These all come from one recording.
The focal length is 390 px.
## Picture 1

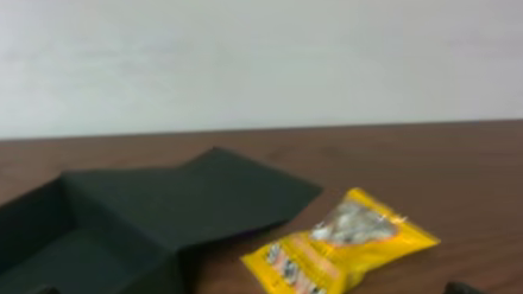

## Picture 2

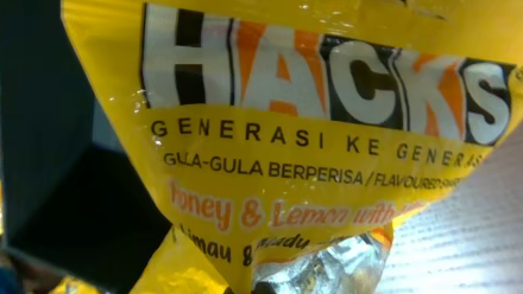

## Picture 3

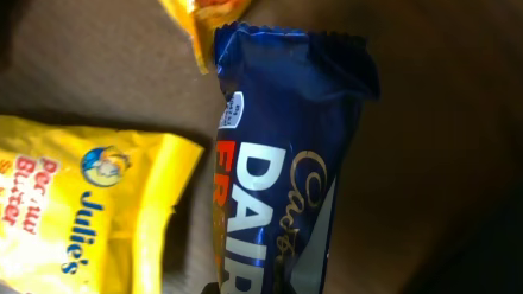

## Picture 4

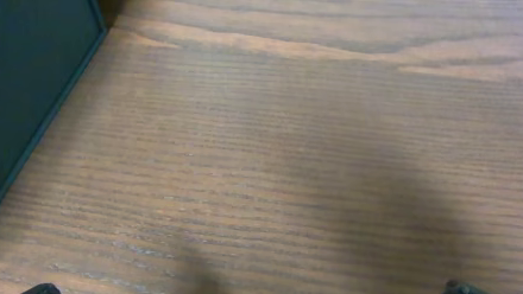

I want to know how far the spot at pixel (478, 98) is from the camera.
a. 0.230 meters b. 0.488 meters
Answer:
a
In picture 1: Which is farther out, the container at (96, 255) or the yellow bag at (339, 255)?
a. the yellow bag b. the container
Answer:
b
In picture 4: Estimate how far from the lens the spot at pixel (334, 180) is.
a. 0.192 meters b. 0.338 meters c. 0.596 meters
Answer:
a
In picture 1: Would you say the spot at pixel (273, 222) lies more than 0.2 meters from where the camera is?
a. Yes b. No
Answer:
a
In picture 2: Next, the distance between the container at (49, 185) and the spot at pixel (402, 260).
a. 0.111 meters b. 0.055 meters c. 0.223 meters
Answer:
c
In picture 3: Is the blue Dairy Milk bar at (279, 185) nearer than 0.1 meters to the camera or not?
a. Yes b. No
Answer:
a
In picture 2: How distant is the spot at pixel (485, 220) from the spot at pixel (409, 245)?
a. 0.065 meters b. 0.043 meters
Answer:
b
